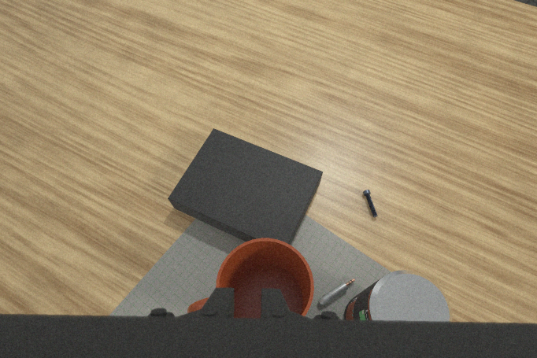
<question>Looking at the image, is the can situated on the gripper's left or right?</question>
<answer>Right</answer>
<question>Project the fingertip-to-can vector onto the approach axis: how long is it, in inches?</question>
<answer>5.4 in</answer>
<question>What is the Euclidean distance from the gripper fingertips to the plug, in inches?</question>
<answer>10.8 in</answer>
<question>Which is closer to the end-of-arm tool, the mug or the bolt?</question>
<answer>The mug</answer>
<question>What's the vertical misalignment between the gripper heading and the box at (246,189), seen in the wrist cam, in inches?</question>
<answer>Up by 1.5 in</answer>
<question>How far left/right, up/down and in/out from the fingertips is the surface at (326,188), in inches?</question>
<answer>Right by 3.7 in, then up by 1.5 in, then forward by 12.7 in</answer>
